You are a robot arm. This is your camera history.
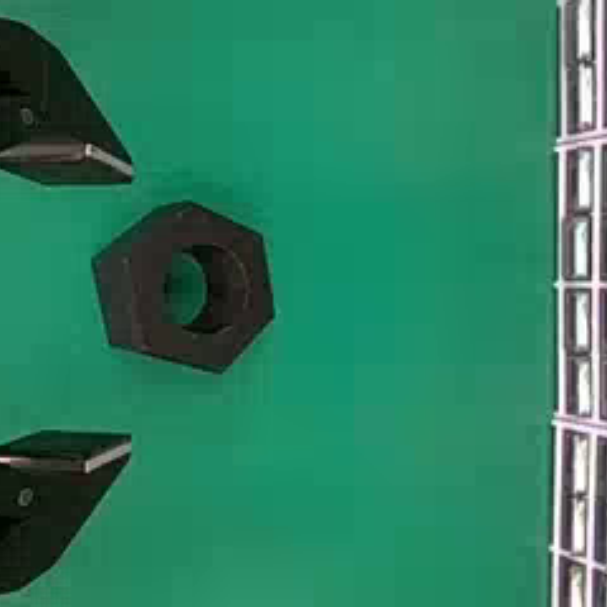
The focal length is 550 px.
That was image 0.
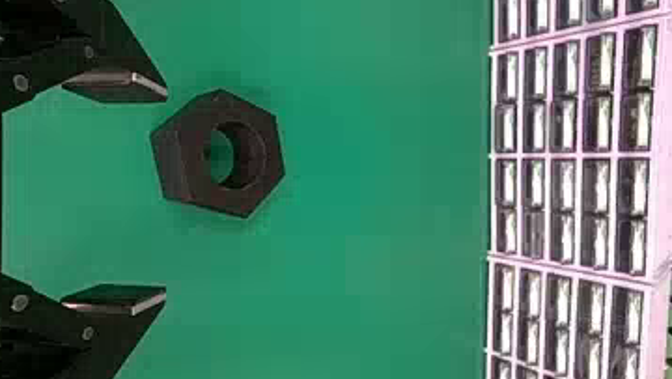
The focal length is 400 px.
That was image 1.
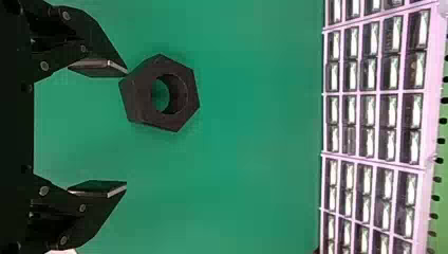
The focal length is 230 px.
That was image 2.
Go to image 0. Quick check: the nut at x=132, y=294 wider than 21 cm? No
